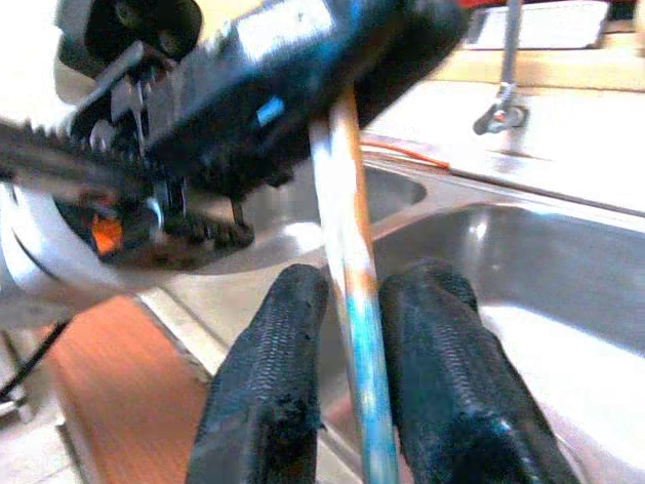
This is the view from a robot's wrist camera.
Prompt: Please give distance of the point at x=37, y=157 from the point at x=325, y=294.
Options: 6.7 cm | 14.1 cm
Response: 6.7 cm

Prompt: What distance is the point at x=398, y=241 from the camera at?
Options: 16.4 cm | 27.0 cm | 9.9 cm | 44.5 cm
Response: 44.5 cm

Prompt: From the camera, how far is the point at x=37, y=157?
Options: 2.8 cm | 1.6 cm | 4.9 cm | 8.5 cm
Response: 8.5 cm

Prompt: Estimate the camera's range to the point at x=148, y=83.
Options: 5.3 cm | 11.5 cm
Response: 11.5 cm

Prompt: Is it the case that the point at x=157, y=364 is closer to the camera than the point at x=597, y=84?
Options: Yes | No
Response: Yes

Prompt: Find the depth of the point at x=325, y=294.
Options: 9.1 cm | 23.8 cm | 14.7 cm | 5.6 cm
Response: 9.1 cm

